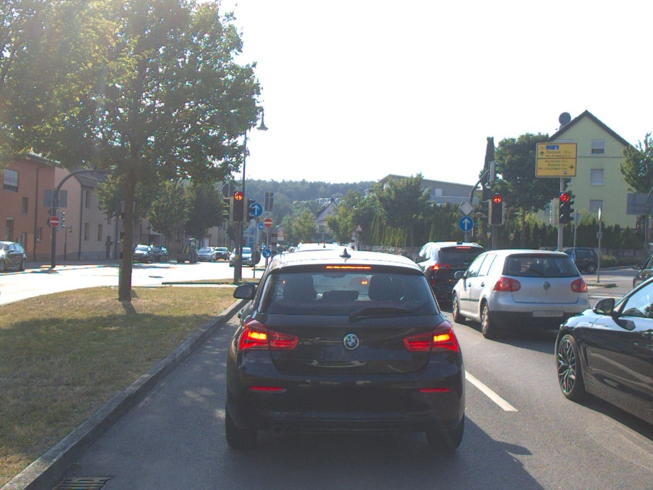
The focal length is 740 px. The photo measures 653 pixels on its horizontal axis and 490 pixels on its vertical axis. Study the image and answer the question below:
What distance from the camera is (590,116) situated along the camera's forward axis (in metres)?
69.4

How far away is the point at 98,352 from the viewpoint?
9.27 metres

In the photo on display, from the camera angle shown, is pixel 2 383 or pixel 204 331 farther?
pixel 204 331

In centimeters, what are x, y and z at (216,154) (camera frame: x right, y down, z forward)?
(-243, -190, 1625)

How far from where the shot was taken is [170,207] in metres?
75.5

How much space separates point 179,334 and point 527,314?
18.2ft

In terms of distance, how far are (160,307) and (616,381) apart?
11.0 m

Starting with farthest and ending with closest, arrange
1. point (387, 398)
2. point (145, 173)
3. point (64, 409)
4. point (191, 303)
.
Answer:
point (191, 303)
point (145, 173)
point (64, 409)
point (387, 398)

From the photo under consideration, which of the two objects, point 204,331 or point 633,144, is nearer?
point 204,331

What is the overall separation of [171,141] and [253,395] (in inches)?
484

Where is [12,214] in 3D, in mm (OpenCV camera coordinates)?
(-20689, -1907, 48207)

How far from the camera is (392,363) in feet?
16.0

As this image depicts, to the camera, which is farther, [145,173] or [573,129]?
[573,129]

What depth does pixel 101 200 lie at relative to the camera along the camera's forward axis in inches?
2396

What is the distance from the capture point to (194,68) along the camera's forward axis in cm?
1480

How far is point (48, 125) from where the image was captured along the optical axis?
7.15 metres

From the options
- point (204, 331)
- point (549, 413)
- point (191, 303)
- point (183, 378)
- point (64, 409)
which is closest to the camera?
point (64, 409)

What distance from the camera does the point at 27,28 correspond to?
5.58 m

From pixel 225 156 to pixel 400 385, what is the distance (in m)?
12.7

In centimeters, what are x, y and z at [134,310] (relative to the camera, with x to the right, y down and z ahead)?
(-407, 131, 1554)

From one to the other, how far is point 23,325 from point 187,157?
17.6 feet

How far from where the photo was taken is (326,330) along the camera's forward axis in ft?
15.8

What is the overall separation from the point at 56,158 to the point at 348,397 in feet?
41.8
